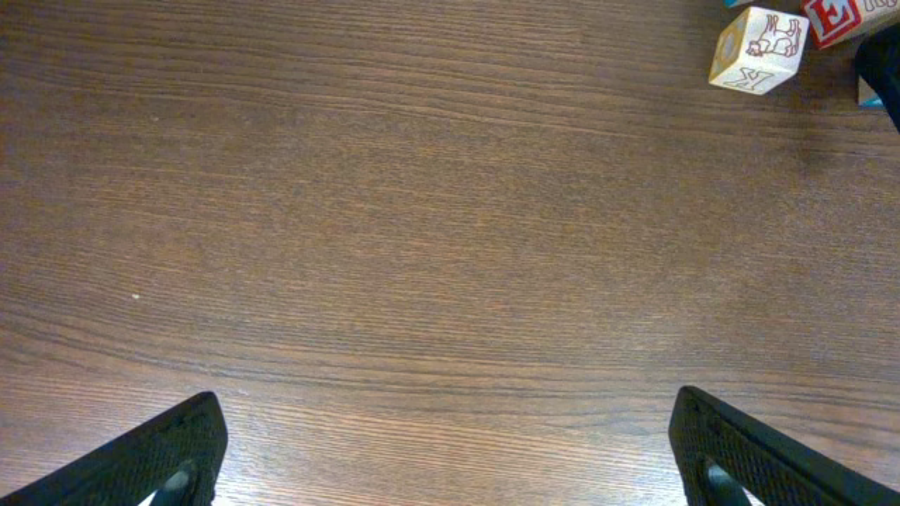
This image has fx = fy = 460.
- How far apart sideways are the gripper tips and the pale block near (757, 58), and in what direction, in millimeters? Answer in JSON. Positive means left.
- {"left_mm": -157}
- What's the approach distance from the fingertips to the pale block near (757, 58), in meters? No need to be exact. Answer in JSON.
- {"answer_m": 0.18}
